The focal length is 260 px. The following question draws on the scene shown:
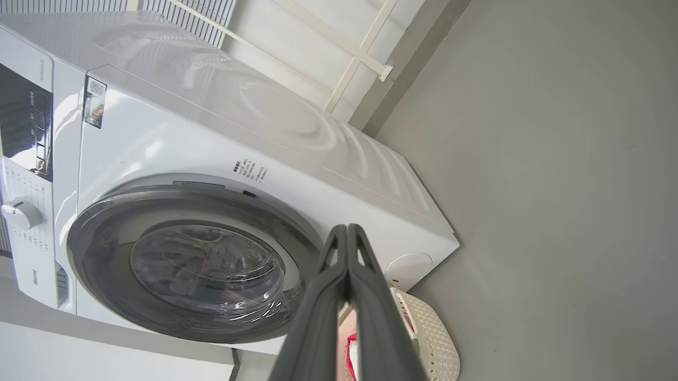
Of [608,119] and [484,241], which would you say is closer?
[608,119]

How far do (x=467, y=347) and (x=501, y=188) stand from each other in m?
0.304

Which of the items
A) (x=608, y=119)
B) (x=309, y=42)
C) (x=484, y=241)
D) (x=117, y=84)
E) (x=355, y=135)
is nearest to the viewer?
(x=117, y=84)

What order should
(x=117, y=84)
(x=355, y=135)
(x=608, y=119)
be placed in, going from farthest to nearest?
(x=355, y=135) → (x=608, y=119) → (x=117, y=84)

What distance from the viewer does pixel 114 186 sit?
15.37 inches

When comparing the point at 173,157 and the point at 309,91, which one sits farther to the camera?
the point at 309,91

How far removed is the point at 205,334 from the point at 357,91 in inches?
42.25

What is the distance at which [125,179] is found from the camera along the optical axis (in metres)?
0.388

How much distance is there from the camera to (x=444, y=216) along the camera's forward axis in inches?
24.68

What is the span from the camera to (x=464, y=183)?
0.612 metres

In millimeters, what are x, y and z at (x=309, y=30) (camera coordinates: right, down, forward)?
(-113, -655, 1060)

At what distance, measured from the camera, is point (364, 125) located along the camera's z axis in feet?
3.685

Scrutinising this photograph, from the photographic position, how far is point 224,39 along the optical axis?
1.059 meters

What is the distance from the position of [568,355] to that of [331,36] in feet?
3.744

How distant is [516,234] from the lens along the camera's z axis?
455 mm

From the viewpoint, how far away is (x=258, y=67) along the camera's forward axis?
112.1 cm

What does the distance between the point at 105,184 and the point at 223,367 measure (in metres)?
1.632

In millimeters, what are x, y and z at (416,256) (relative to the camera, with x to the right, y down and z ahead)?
(161, 136, 534)

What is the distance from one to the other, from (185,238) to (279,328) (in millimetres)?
295

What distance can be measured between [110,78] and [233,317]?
0.518 meters

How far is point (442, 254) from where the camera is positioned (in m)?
0.540

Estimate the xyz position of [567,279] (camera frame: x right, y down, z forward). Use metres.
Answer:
(0.329, 0.127, 0.362)

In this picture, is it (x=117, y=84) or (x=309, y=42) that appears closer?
(x=117, y=84)
